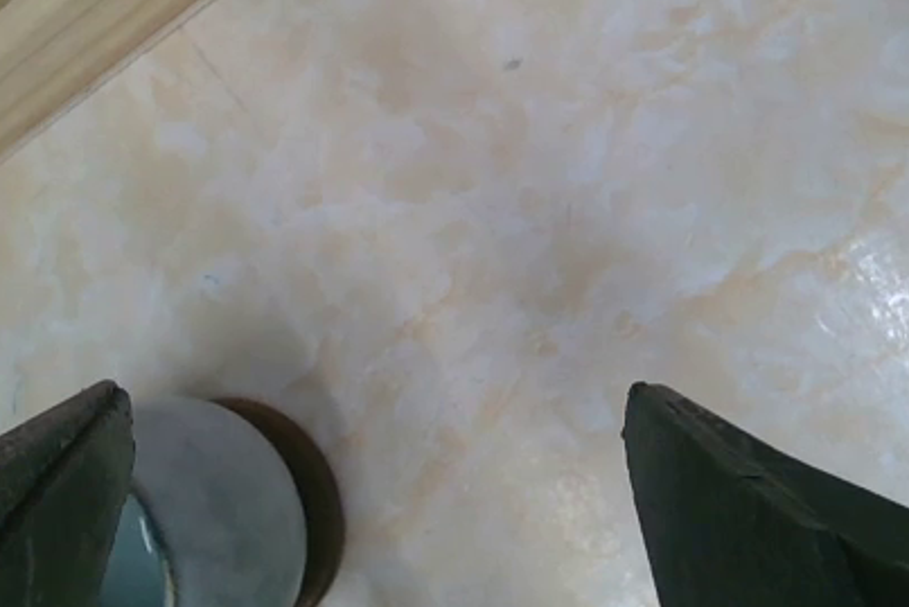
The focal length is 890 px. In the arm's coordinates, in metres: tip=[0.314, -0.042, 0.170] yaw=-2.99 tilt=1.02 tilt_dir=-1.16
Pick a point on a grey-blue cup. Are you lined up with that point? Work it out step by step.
Grey-blue cup: pixel (210, 542)
Where the gripper would land if lowered vertically: (563, 381)
Offset right in the picture ≈ -0.084 m
Offset up in the picture ≈ -0.045 m
Picture right, in the arm's axes = (cos(yaw), sin(yaw)) = (cos(-2.99), sin(-2.99)) = (-0.989, -0.151)
Picture up, in the arm's axes = (-sin(yaw), cos(yaw)) = (0.151, -0.989)
Move = offset right × picture right + offset up × picture up = -0.084 × (-0.989, -0.151) + (-0.045) × (0.151, -0.989) = (0.076, 0.057) m
Target = tip + move = (0.314, -0.042) + (0.076, 0.057) = (0.390, 0.015) m
Length of the move = √(0.076² + 0.057²) = 0.095 m
Lined up (within 0.02 m)? 0.095 ≥ 0.02, so no
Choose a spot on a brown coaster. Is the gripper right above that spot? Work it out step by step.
Brown coaster: pixel (310, 472)
Where the gripper would land if lowered vertically: (563, 381)
Offset right in the picture ≈ -0.091 m
Offset up in the picture ≈ -0.034 m
Picture right, in the arm's axes = (cos(yaw), sin(yaw)) = (cos(-2.99), sin(-2.99)) = (-0.989, -0.151)
Picture up, in the arm's axes = (-sin(yaw), cos(yaw)) = (0.151, -0.989)
Move = offset right × picture right + offset up × picture up = -0.091 × (-0.989, -0.151) + (-0.034) × (0.151, -0.989) = (0.085, 0.047) m
Target = tip + move = (0.314, -0.042) + (0.085, 0.047) = (0.399, 0.005) m
Length of the move = √(0.085² + 0.047²) = 0.097 m
Lined up (within 0.02 m)? 0.097 ≥ 0.02, so no
